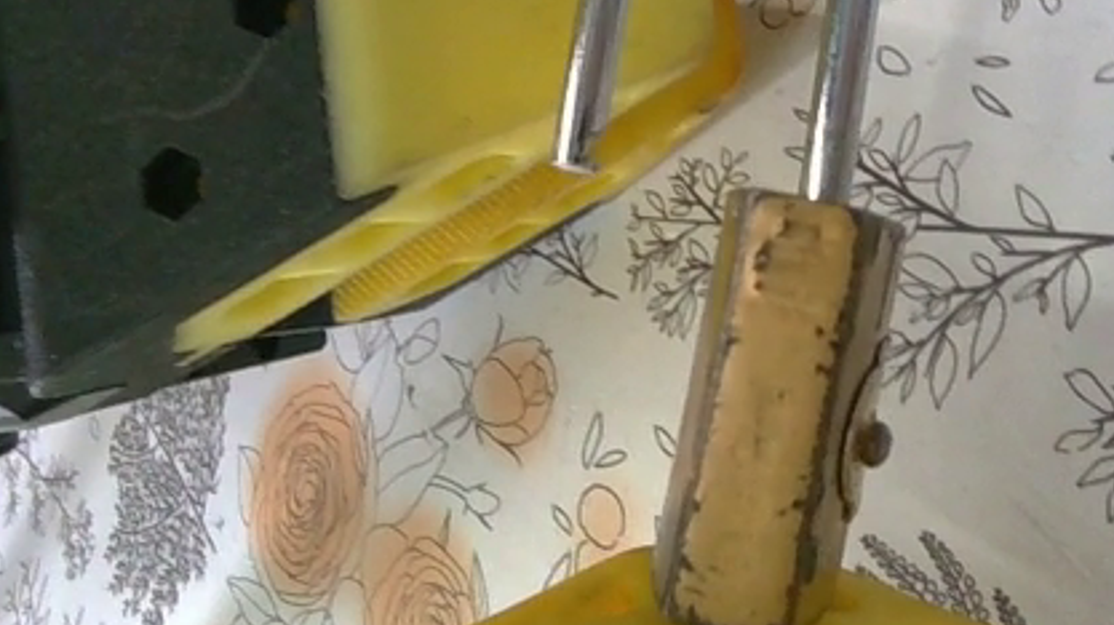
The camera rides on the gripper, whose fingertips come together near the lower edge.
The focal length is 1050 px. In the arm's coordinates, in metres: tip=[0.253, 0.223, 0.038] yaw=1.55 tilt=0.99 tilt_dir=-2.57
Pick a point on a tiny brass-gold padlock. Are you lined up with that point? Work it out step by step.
Tiny brass-gold padlock: pixel (773, 420)
Where the gripper would land, going straight down: (866, 591)
Error right in the picture ~ 0.021 m (measured in the arm's xy plane; from this camera angle, the point appears left of the landing spot)
Error up in the picture ~ 0.012 m
Picture right, in the arm's axes = (cos(yaw), sin(yaw)) = (cos(1.55), sin(1.55)) = (0.021, 1.000)
Picture up, in the arm's axes = (-sin(yaw), cos(yaw)) = (-1.000, 0.021)
Move = error right * picture right + error up * picture up = 0.021 * (0.021, 1.000) + 0.012 * (-1.000, 0.021) = (-0.012, 0.021) m
Goal = tip + move = (0.253, 0.223) + (-0.012, 0.021) = (0.241, 0.244) m
Distance to move = sqrt((-0.012)**2 + 0.021**2) = 0.024 m
Lined up (within 0.02 m)? 0.024 >= 0.02, so no
